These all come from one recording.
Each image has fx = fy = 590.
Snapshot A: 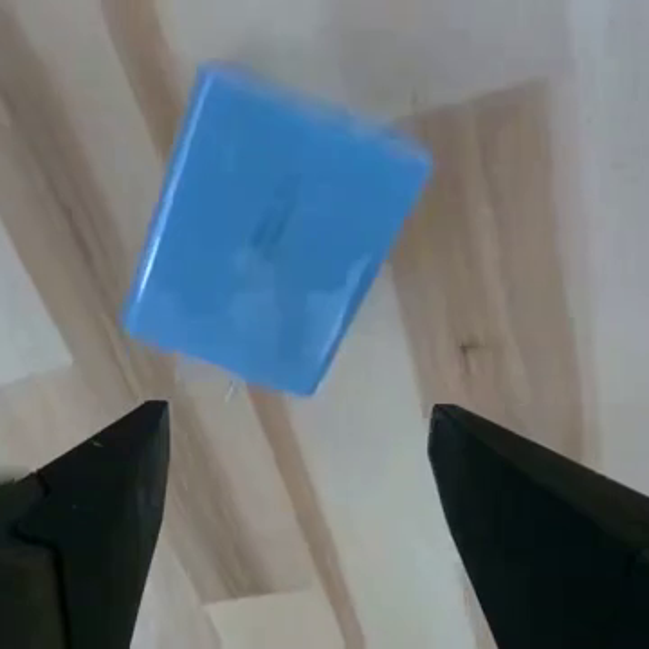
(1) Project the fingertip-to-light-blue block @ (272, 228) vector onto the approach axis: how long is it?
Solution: 0.01 m
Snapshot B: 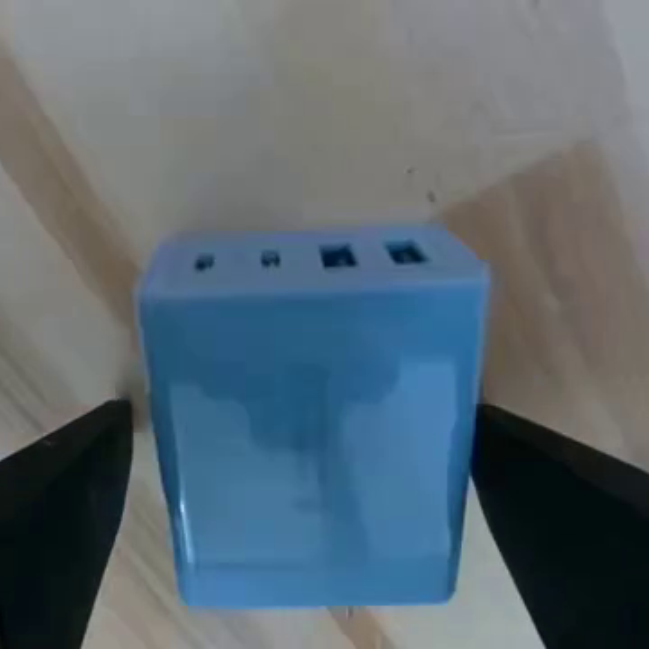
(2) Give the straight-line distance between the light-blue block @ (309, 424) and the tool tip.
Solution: 0.03 m
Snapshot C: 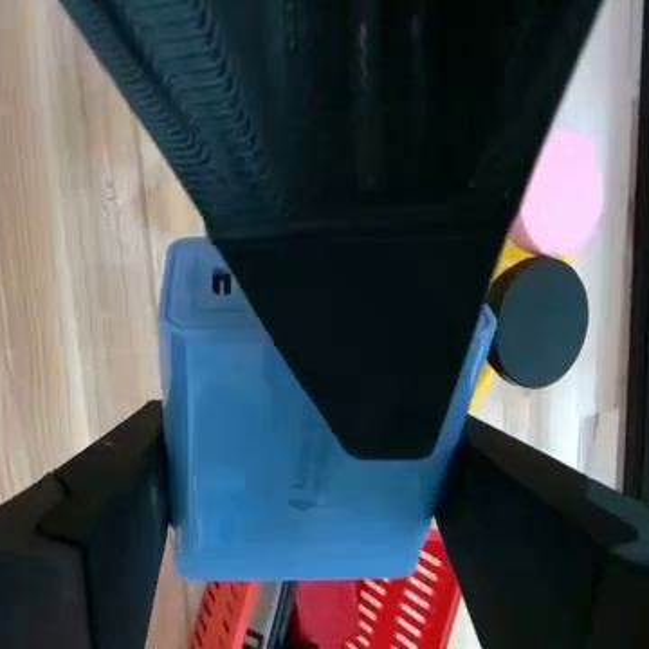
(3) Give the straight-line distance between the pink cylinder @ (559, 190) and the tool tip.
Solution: 0.14 m
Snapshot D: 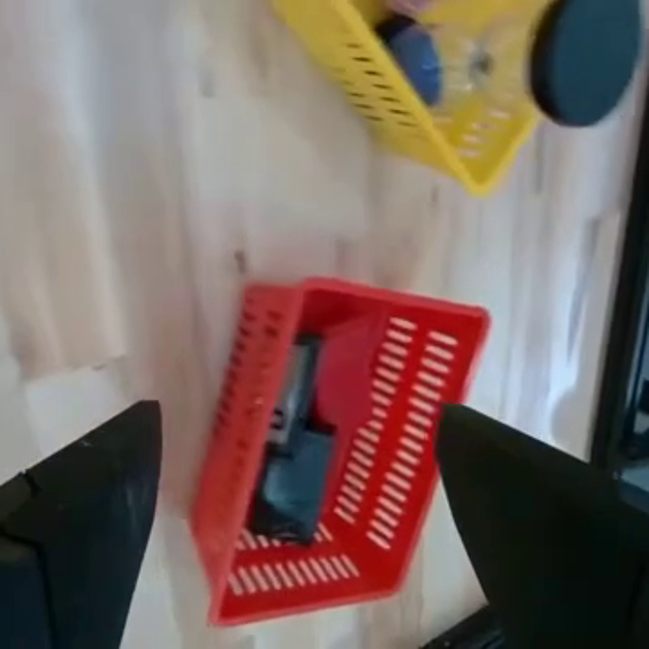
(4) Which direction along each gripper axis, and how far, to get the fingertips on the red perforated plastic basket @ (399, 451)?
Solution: Right by 0.07 m; down by 0.11 m; forward by 0.17 m
